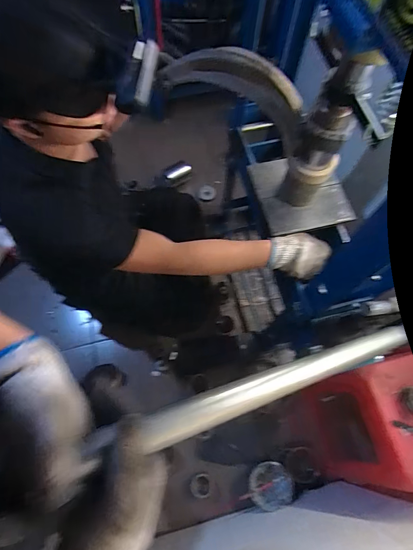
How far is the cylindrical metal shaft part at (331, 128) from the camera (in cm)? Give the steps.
Opposite edges: (362, 53), (293, 206)
Real size ≈ 31.0 cm
Size in pixels = √((362 − 293)² + (206 − 53)²) = 168 px
Focal length ≈ 330 px
Depth = focal length × real size ÷ size in pixels = 330 × 31.0 ÷ 168 = 60.9 cm
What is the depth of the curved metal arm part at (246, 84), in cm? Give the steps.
Opposite edges: (160, 69), (296, 146)
Real size ≈ 31.8 cm
Size in pixels = √((296 − 160)² + (146 − 69)²) = 156 px
Depth = focal length × real size ÷ size in pixels = 330 × 31.8 ÷ 156 = 67.3 cm
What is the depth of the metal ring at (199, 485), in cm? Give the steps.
Opposite edges: (200, 472), (200, 499)
Real size ≈ 8.4 cm
Size in pixels = 499 − 472 = 27 px
Depth = focal length × real size ÷ size in pixels = 330 × 8.4 ÷ 27 = 102.7 cm
